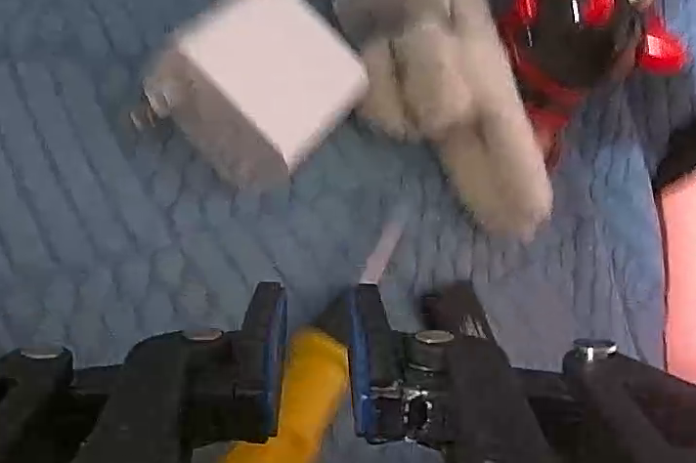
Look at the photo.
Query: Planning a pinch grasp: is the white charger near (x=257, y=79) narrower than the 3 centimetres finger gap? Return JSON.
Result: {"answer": false}
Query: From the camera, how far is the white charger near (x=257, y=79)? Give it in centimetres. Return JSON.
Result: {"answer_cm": 21.6}
